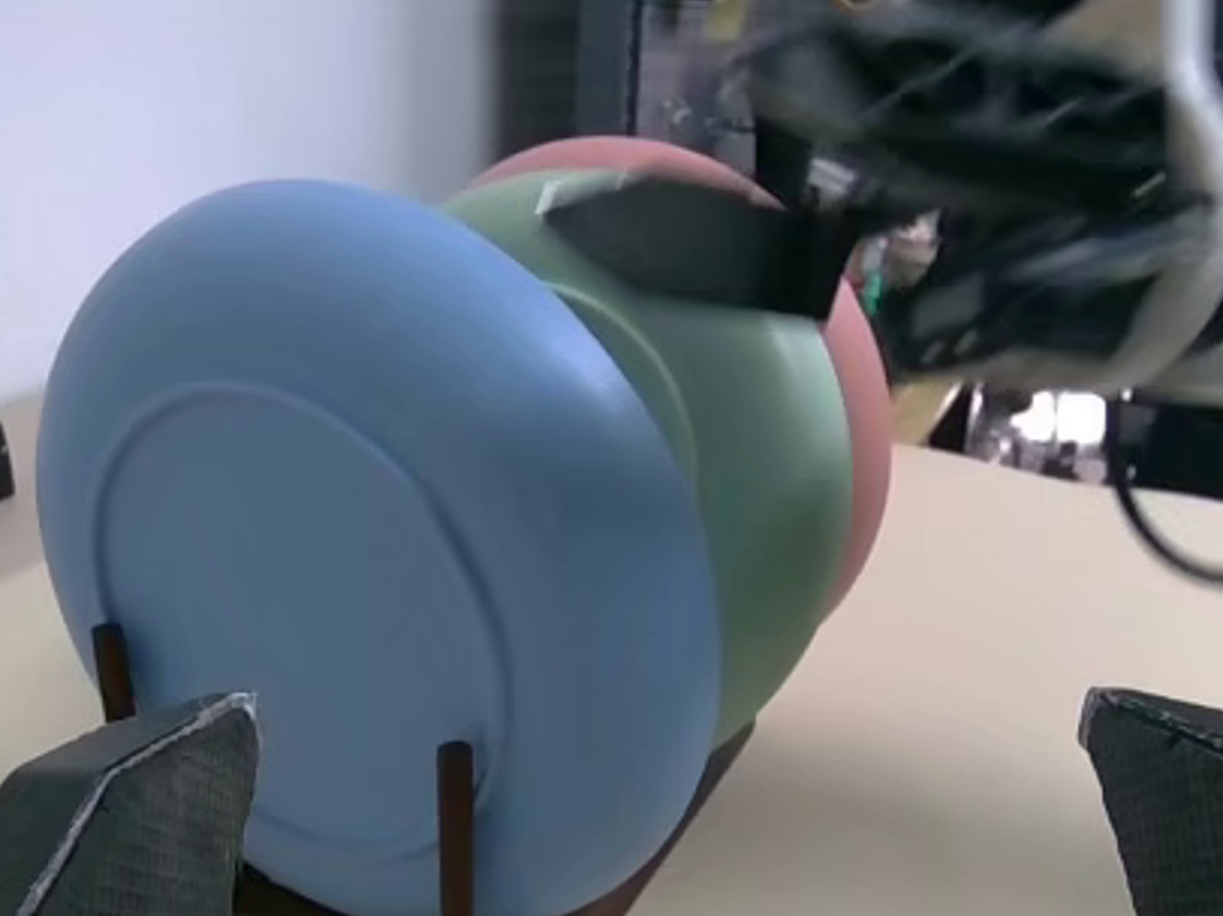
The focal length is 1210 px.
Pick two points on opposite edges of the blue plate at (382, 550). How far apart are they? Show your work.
Actual size ≈ 17.3 cm
Endpoints: (133, 247), (640, 864)
Size in pixels = √((640 − 133)² + (864 − 247)²) = 799 px
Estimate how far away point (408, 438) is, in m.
0.227
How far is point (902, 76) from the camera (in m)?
0.199
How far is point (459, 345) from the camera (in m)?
0.221
